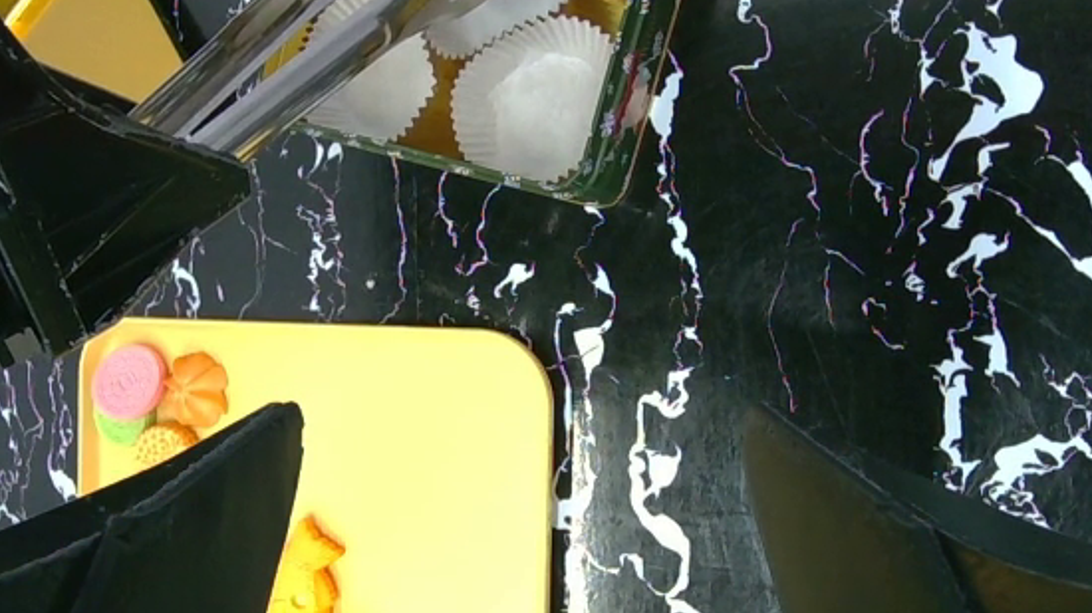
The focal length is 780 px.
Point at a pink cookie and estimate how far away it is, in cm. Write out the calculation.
Location: (130, 375)
Edges: (120, 419), (138, 344)
Apparent span = √((138 - 120)² + (419 - 344)²) = 77 px
Actual span ≈ 4.4 cm
Depth = focal length × actual span / apparent span = 780 × 4.4 / 77 = 44.6 cm
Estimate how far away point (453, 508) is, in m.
0.376
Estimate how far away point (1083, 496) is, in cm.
27.5
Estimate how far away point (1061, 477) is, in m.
0.278
